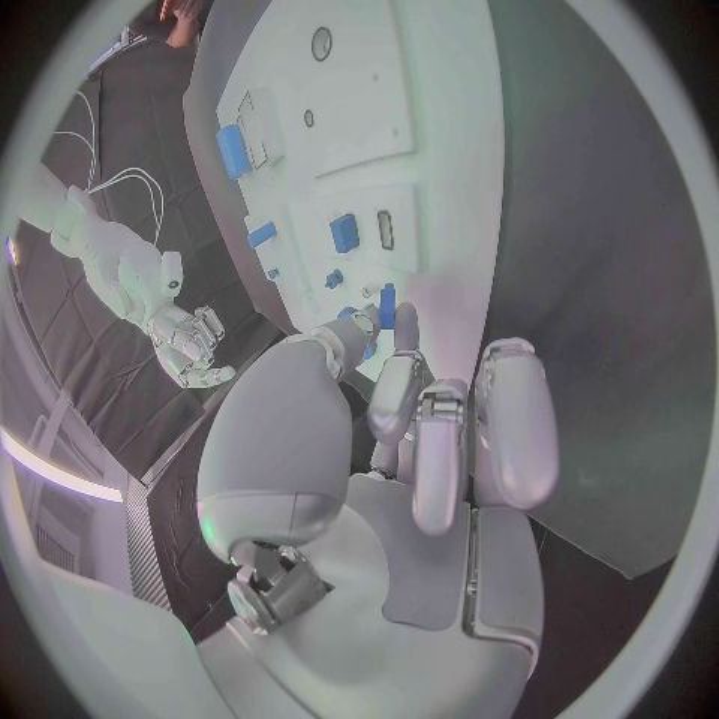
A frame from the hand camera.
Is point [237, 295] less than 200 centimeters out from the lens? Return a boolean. true
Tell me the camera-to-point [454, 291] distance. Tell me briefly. It's about 13.2 centimeters away.
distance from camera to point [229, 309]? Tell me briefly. That's 110.2 centimeters.
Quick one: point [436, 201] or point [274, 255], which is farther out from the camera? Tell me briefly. I'd go with point [274, 255].
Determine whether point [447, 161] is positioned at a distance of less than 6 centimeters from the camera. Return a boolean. false
